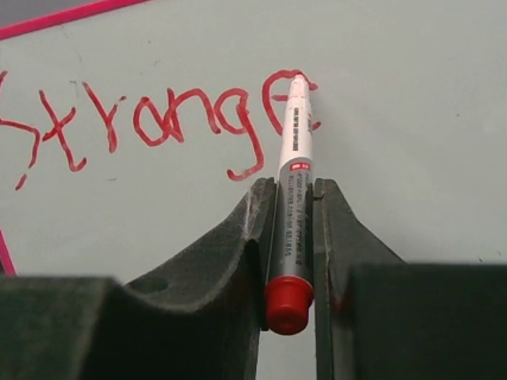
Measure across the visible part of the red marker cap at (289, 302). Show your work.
Physical size ≈ 1.1 cm
Endpoints: (289, 277), (289, 334)
Size in pixels = 334 − 277 = 57 px
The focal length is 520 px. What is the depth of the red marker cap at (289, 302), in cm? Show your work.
Distance = focal length × physical size ÷ size in pixels = 520 × 1.1 ÷ 57 = 10.0 cm
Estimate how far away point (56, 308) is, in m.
0.033
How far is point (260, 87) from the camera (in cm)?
23.7
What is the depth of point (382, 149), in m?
0.231
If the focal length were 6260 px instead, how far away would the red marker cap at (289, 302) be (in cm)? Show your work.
Distance = focal length × physical size ÷ size in pixels = 6260 × 1.1 ÷ 57 = 120.8 cm
